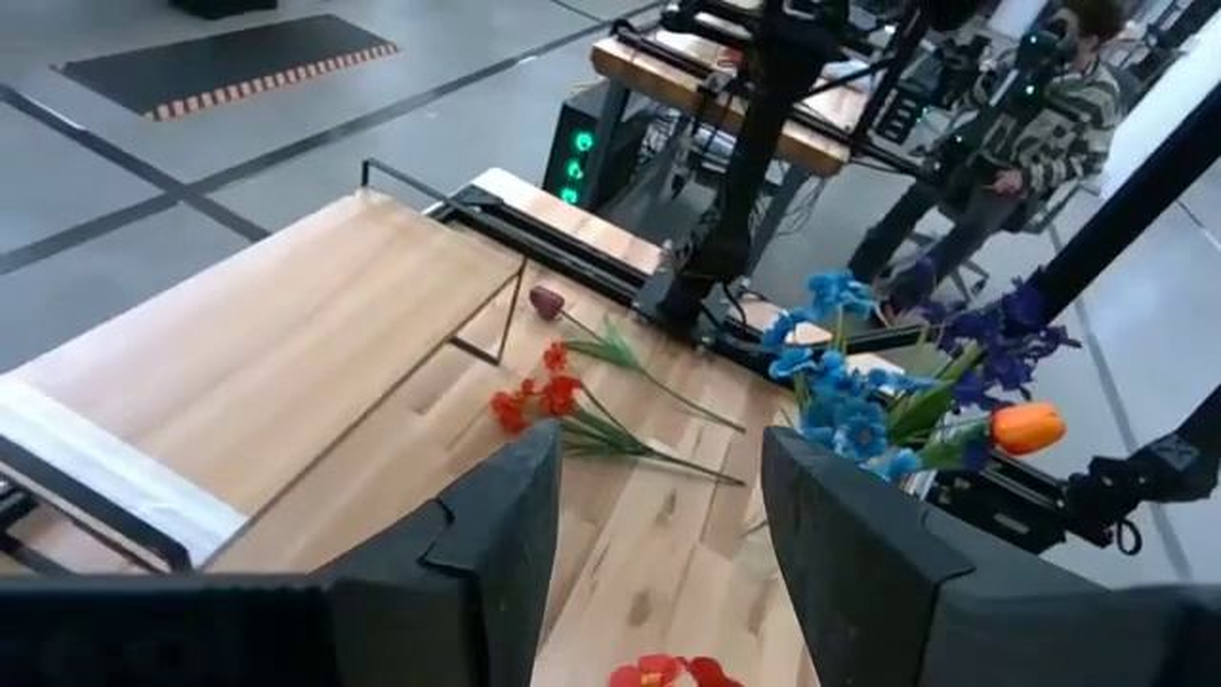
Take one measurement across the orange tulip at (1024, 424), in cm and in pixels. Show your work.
True size ~ 3.3 cm
Edges: (1020, 406), (1032, 452)
Size in the image = sqrt((1032 - 1020)**2 + (452 - 406)**2) = 48 px
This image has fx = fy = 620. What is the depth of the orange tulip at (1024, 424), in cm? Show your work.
Distance = focal length * true size / size in the image = 620 * 3.3 / 48 = 42.6 cm
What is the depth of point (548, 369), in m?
0.755
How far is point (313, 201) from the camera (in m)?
2.236
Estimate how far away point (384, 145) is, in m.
2.624
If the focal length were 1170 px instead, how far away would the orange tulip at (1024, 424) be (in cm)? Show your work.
Distance = focal length * true size / size in the image = 1170 * 3.3 / 48 = 80.4 cm
